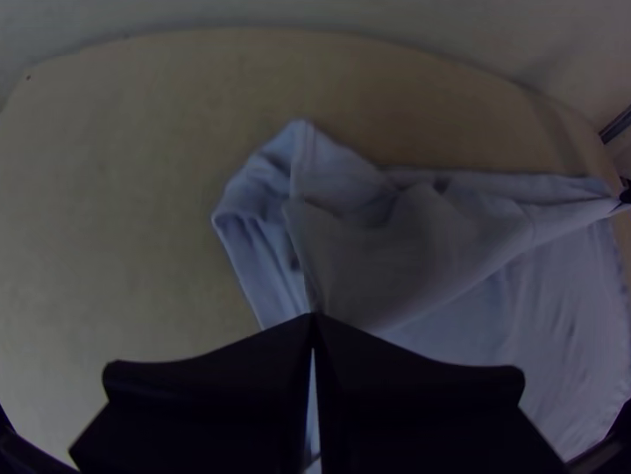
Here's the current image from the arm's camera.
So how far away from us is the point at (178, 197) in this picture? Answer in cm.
about 20.3 centimeters

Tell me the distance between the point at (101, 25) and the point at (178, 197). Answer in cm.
about 28.5 centimeters

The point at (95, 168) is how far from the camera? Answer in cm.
about 19.4 centimeters

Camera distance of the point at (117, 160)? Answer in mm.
about 201 millimeters

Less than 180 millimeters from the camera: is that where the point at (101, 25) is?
no

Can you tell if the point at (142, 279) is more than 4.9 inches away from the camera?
yes

